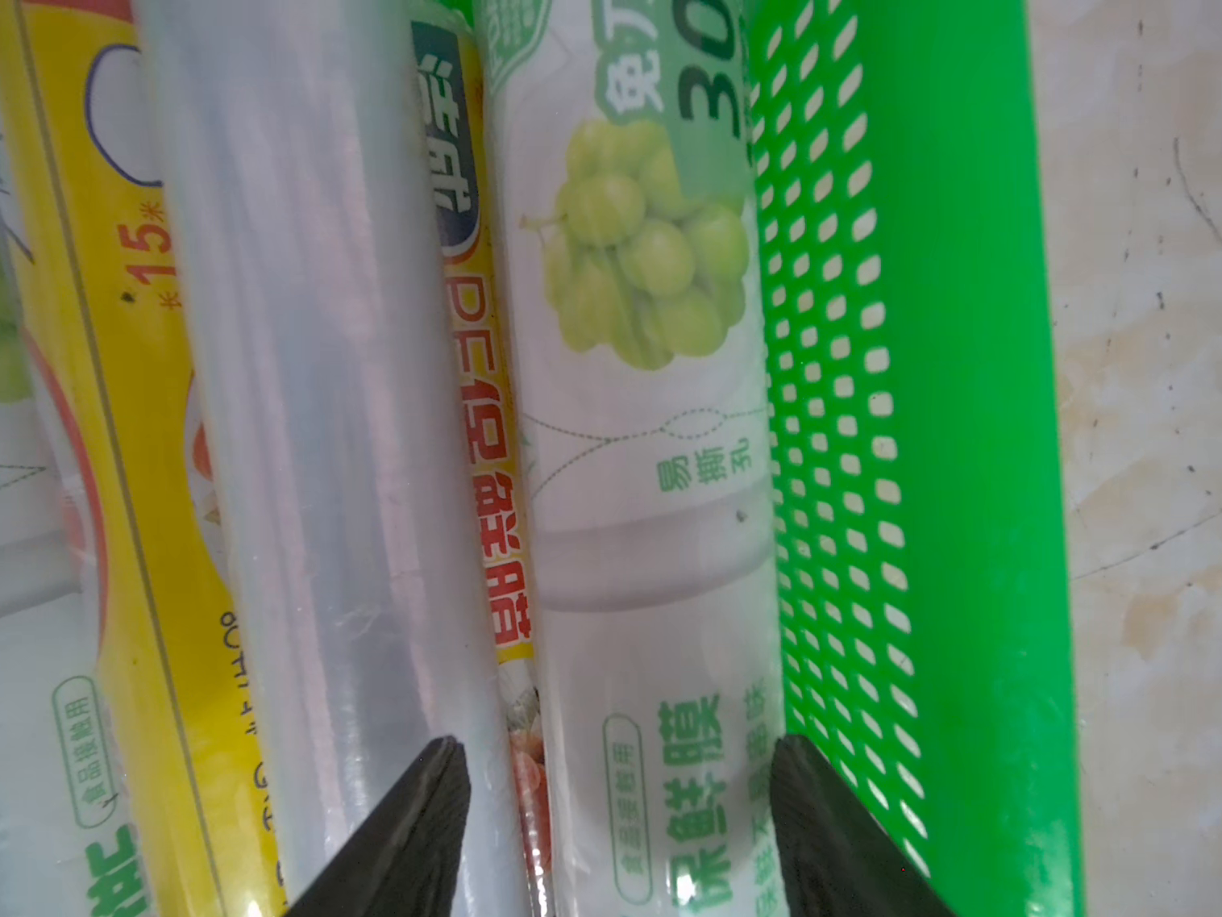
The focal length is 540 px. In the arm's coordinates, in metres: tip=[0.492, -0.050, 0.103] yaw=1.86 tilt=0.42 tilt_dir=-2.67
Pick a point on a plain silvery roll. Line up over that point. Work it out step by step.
Plain silvery roll: pixel (284, 82)
Going straight down, the gripper lands at: (610, 770)
Error right in the image ≈ -0.047 m
Error up in the image ≈ 0.105 m
Image right, in the arm's axes = (cos(yaw), sin(yaw)) = (cos(1.86), sin(1.86)) = (-0.285, 0.958)
Image up, in the arm's axes = (-sin(yaw), cos(yaw)) = (-0.958, -0.285)
Move = error right × image right + error up × image up = -0.047 × (-0.285, 0.958) + 0.105 × (-0.958, -0.285) = (-0.087, -0.075) m
New position = tip + move = (0.492, -0.050) + (-0.087, -0.075) = (0.405, -0.125) m
Distance to move = √((-0.087)² + (-0.075)²) = 0.115 m
Lined up to begin with (within 0.02 m)? 0.115 ≥ 0.02, so no
